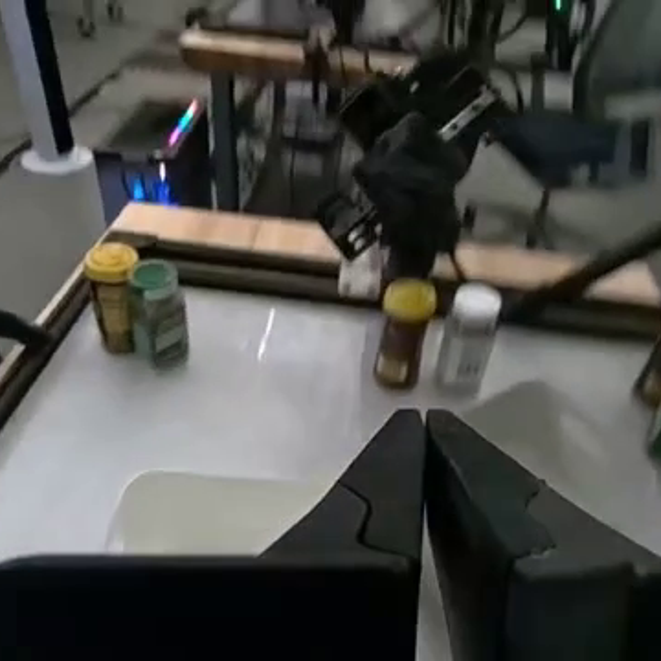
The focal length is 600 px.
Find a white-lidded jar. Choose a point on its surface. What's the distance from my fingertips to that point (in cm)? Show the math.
Where the fingertips would meet: at (428, 439), depth ~ 11.0 cm
White-lidded jar: at (469, 329), depth ~ 58.1 cm
Ahead = object depth - fingertip depth = 58.1 - 11.0 = 47.1 cm
Right of the fingertips ~ 8.4 cm
Down from the fingertips ~ -2.5 cm
Straight-line distance = sqrt(ahead**2 + right**2 + down**2) = sqrt(47.1**2 + 8.4**2 + (-2.5)**2) = 47.9 cm
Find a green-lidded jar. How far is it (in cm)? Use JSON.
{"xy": [155, 292], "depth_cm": 54.7}
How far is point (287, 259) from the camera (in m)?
0.768
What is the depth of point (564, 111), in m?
2.369
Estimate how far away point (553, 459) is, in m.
0.557
